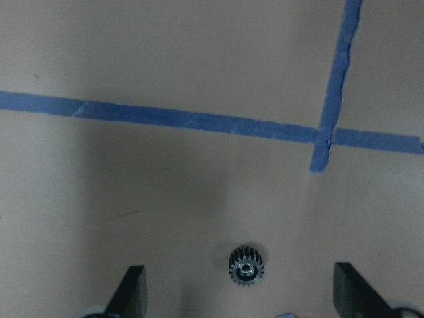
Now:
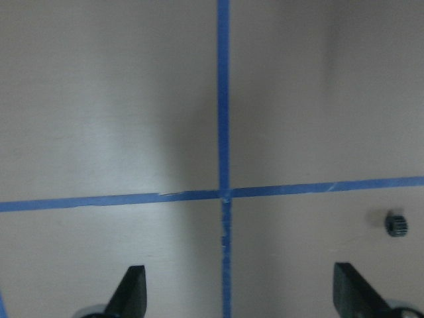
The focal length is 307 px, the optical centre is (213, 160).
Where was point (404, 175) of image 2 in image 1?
[303, 120]
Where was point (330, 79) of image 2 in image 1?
out of view
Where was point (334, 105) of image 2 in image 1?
out of view
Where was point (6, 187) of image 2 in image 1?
out of view
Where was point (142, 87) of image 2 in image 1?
out of view
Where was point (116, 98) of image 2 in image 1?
out of view
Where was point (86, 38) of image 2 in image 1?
out of view
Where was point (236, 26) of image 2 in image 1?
out of view
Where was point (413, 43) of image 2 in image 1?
out of view
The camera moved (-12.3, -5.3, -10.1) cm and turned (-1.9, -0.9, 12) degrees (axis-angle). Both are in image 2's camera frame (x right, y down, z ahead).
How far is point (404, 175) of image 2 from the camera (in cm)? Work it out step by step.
Match in image 1: (303, 120)
Lens distortion: small
Without the rotation = (303, 120) rotated by (1.9, 0.9, -12) degrees = (297, 91)
Parallax in x = 297 − 404 = -107 px
Pixels from centre = 297 − 213 = 84 px
Depth = (focal length × move right − pixels from centre × move ahead) ÷ parallax = (307 × (-12.3) − 84 × (-10.1)) ÷ (-107) = (-3776.1 − (-848.4)) ÷ (-107) = -2927.7 ÷ (-107) = 27.4 cm
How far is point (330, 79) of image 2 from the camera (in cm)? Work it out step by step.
Match in image 1: out of view, so can't triangulate
Depth by eye ≈ 24.6 cm
